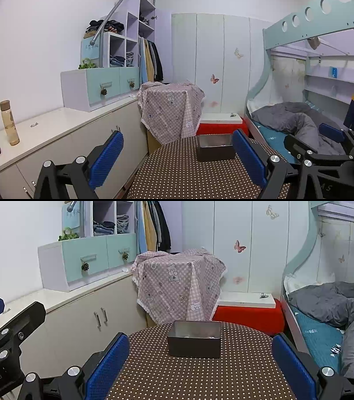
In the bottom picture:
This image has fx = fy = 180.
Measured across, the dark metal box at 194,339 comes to 13.9cm.
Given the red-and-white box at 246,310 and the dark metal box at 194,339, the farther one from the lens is the red-and-white box.
